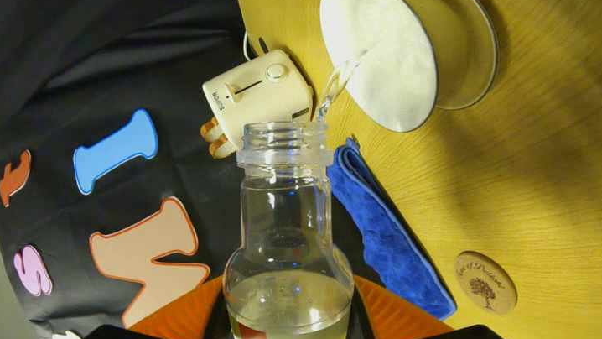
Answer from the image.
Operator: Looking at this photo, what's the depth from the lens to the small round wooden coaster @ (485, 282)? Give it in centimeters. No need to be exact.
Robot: 18 cm
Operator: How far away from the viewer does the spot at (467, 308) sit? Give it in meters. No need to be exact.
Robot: 0.22 m
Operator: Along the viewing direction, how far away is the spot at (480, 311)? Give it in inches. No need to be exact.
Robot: 8 in
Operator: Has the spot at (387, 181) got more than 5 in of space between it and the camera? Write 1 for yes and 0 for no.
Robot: 1
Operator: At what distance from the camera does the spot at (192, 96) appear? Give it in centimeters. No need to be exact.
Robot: 50 cm
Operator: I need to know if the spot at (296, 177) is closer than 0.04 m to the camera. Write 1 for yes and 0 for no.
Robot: 0
